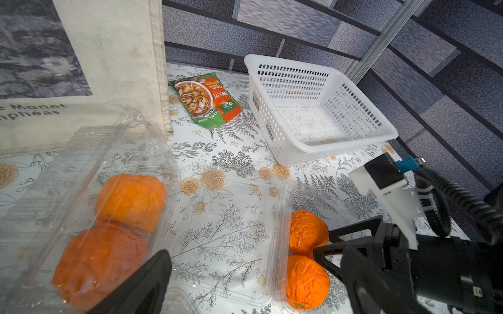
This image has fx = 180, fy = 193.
From the wrist camera, does the lid near (222, 250) show up left or right of the gripper?
A: right
B: left
-> B
How far is the lid near (222, 250) beyond where the jaws currently end, along the gripper axis?
A: 0.07 m
B: 0.11 m
C: 0.25 m
D: 0.16 m
-> B
sideways offset the container near (302, 196) vs gripper
A: 0.10 m right
B: 0.10 m left
-> A
